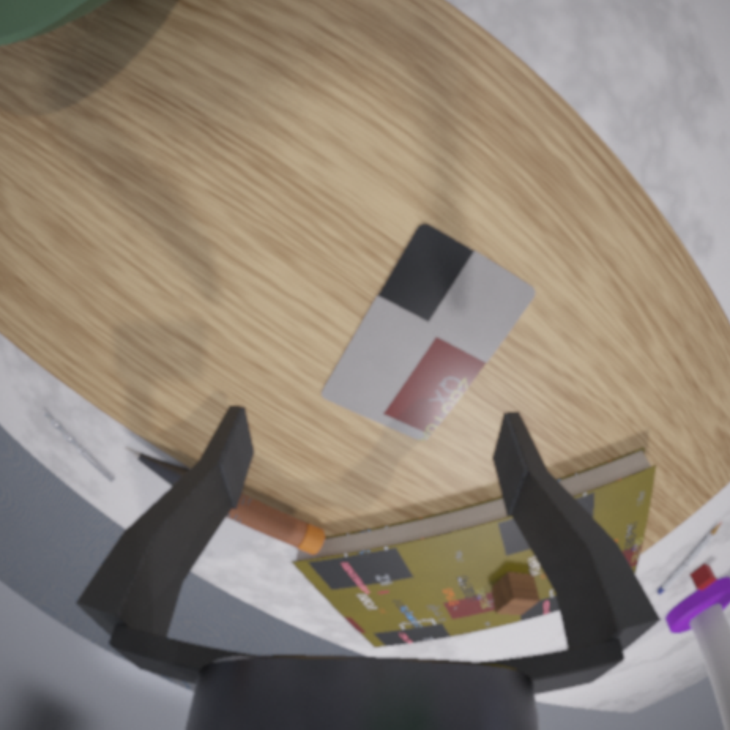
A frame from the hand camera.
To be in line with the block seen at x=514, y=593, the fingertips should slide 8.5 cm to the right.
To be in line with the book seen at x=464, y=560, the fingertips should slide 5.4 cm to the right.
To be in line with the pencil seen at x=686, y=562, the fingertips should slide 26.9 cm to the right.
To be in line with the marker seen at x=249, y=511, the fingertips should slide 6.4 cm to the left.
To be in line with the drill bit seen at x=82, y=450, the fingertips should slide 17.2 cm to the left.
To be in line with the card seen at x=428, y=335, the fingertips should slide 2.1 cm to the right.
